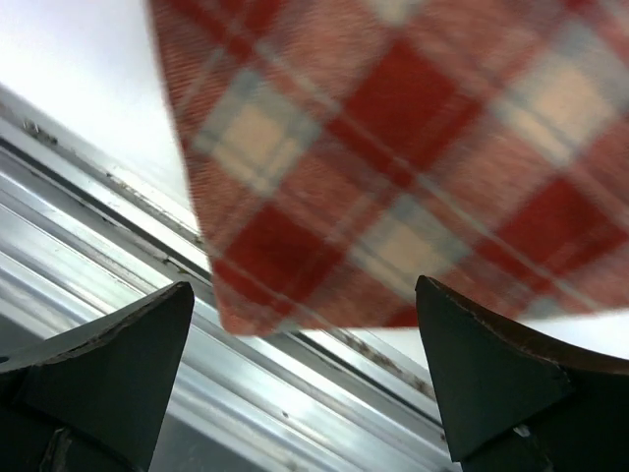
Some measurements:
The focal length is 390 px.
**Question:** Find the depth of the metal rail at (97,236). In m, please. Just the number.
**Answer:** 0.213

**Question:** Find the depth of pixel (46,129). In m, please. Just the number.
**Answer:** 0.195

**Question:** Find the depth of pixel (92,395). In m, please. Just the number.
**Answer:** 0.084

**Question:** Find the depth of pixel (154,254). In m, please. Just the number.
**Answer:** 0.214

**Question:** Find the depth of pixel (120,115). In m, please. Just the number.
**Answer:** 0.189

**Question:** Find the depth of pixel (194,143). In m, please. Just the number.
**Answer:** 0.178

